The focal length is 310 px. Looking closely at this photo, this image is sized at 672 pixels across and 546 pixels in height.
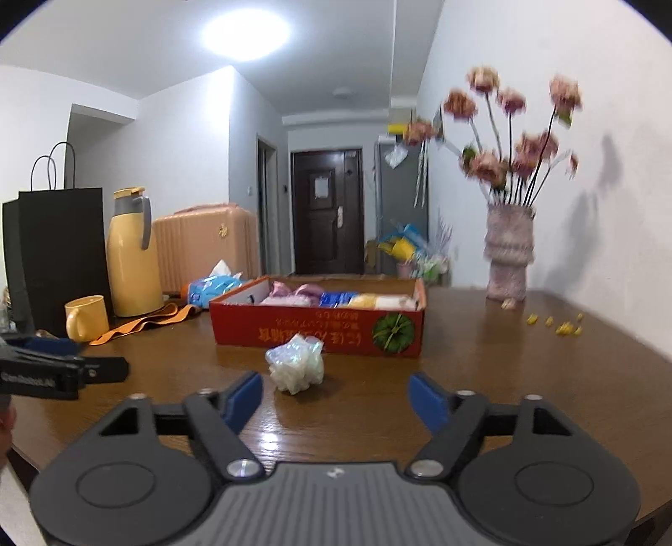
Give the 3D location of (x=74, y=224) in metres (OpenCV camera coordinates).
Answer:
(-0.579, -0.174, 0.492)

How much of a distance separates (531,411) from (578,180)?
83.5cm

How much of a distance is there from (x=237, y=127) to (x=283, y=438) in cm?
340.8

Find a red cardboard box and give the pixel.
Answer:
(319, 332)

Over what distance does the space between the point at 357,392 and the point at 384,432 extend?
0.08 m

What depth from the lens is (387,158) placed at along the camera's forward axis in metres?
3.00

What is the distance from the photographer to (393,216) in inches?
123.89

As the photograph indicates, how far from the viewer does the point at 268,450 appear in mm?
244

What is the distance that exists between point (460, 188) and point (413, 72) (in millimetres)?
1834

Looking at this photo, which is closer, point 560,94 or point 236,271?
point 560,94

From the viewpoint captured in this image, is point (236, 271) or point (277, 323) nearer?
point (277, 323)

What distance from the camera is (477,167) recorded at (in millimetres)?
537

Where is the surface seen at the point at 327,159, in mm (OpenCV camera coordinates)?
(-149, -2327, 4689)

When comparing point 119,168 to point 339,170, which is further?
point 339,170

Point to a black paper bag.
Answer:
(55, 248)

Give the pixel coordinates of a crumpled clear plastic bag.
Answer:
(296,363)

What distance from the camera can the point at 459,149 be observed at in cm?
171.8

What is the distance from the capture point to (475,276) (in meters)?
1.61

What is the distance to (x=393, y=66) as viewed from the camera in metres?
2.46

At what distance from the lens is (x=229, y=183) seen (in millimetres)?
2832
